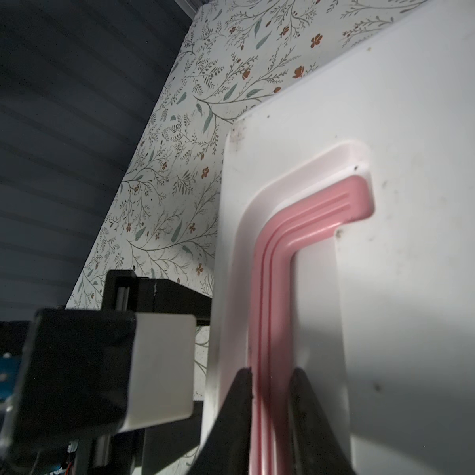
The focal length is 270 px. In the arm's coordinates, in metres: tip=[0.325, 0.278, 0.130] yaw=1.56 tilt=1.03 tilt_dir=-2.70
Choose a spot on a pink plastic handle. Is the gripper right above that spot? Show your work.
Pink plastic handle: pixel (306, 221)
Spot straight below the gripper: (267, 383)
Error right in the picture ≈ 0.018 m
Error up in the picture ≈ 0.055 m
Picture right, in the arm's axes = (cos(yaw), sin(yaw)) = (cos(1.56), sin(1.56)) = (0.011, 1.000)
Picture up, in the arm's axes = (-sin(yaw), cos(yaw)) = (-1.000, 0.011)
Move = error right · picture right + error up · picture up = 0.018 · (0.011, 1.000) + 0.055 · (-1.000, 0.011) = (-0.055, 0.019) m
Target = tip + move = (0.325, 0.278) + (-0.055, 0.019) = (0.270, 0.297) m
Distance to move = √((-0.055)² + 0.019²) = 0.058 m
Lined up (within 0.02 m)? 0.058 ≥ 0.02, so no
